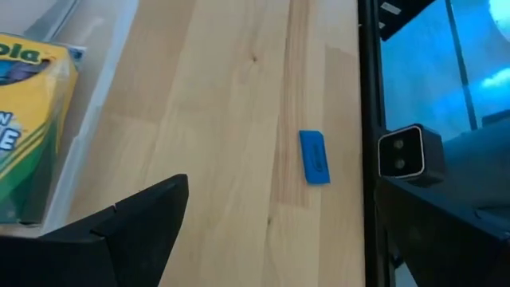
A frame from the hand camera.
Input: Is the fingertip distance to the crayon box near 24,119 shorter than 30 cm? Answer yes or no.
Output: Yes.
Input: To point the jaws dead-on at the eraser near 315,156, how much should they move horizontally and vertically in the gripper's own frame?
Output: Right by 4.1 cm, down by 3.1 cm.
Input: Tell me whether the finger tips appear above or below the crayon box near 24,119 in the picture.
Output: Below.
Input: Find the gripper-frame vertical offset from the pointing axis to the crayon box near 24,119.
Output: Up by 2.4 cm.
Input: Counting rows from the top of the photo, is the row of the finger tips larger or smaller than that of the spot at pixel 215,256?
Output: Smaller.
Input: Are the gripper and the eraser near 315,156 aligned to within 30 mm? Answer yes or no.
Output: No.
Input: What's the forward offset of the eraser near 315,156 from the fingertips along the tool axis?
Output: 11.6 cm.
